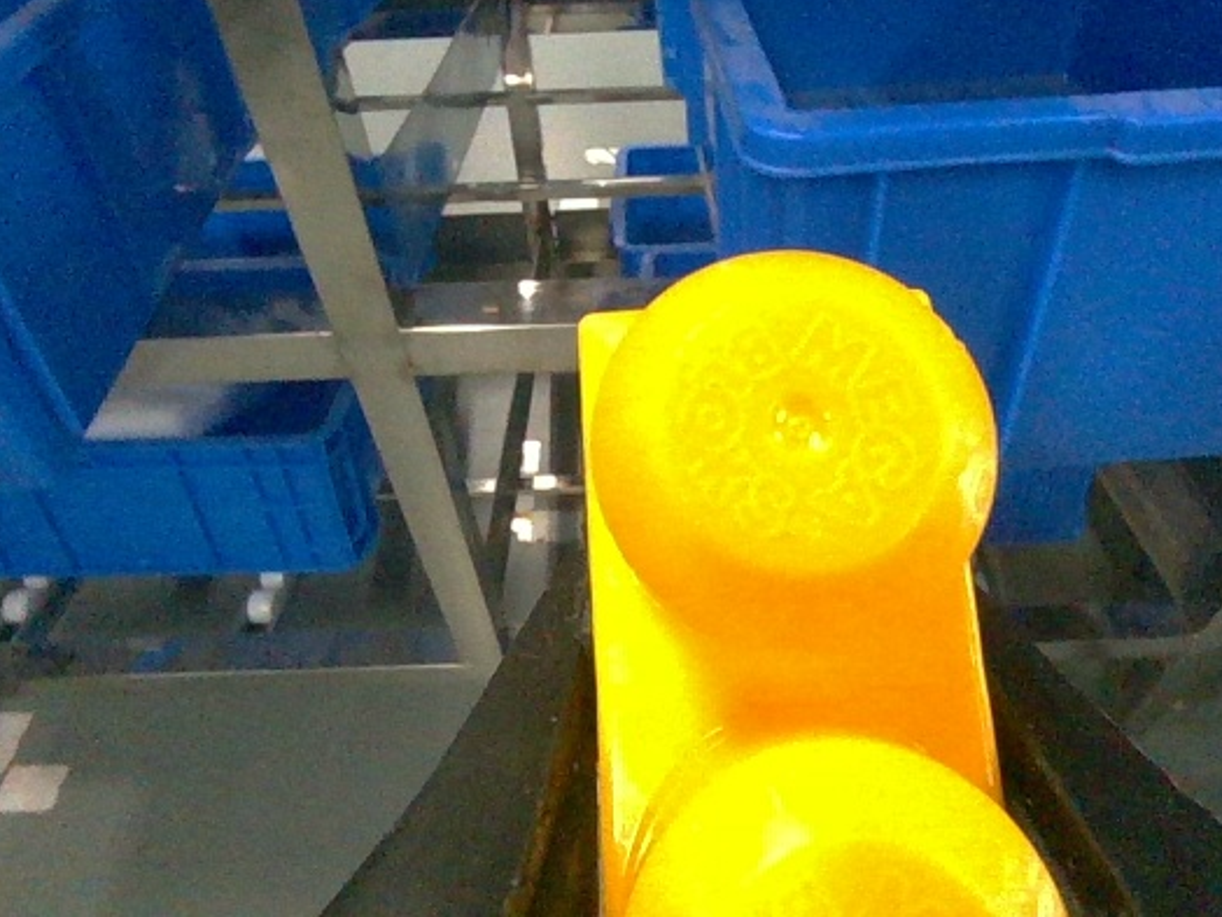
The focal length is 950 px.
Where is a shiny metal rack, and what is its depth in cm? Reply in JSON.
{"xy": [308, 243], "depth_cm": 46.6}
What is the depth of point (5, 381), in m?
0.40
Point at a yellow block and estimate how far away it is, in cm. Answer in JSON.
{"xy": [791, 593], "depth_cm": 6.4}
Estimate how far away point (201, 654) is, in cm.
84.4
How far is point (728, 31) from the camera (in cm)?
37.2
